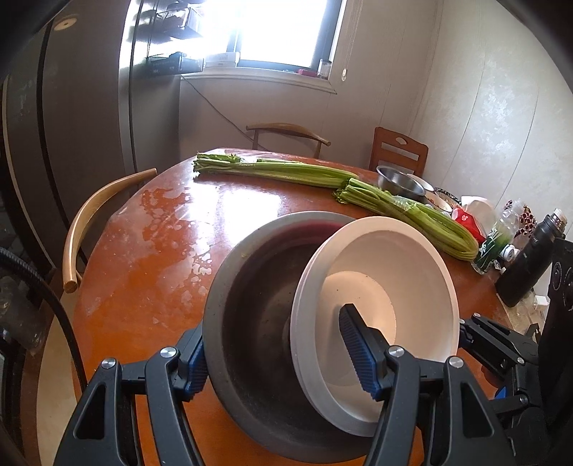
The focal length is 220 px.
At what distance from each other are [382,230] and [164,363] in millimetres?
118

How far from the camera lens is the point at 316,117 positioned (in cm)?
115.7

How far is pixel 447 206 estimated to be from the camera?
536 mm

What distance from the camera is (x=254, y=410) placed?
7.7cm

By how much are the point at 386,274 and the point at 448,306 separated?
0.156ft

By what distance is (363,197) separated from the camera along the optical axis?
49.0 cm

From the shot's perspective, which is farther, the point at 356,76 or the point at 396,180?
the point at 356,76

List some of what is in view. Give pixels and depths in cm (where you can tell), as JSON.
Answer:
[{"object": "small steel bowl", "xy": [399, 182]}, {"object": "large grey metal basin", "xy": [250, 305], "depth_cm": 11.3}, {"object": "round orange table", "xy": [150, 258], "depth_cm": 28.4}, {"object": "plastic bottle", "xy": [495, 240]}, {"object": "white bowl", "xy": [387, 272], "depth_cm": 13.3}, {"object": "black flask", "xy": [529, 258]}]

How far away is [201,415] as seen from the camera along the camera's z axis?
0.520 ft

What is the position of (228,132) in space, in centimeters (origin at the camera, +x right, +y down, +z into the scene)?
(-33.8, -70.9, 115.6)

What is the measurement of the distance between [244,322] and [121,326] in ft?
0.675

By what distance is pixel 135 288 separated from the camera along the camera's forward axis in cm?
24.2

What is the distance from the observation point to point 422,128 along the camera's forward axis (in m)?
1.107

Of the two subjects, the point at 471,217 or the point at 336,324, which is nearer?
the point at 336,324

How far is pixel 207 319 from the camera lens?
87 mm

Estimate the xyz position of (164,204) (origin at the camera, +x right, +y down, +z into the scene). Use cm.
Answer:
(-23.5, -9.0, 38.0)

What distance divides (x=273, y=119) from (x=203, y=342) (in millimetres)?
1338

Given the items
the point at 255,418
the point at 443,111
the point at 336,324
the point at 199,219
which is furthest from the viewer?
the point at 443,111
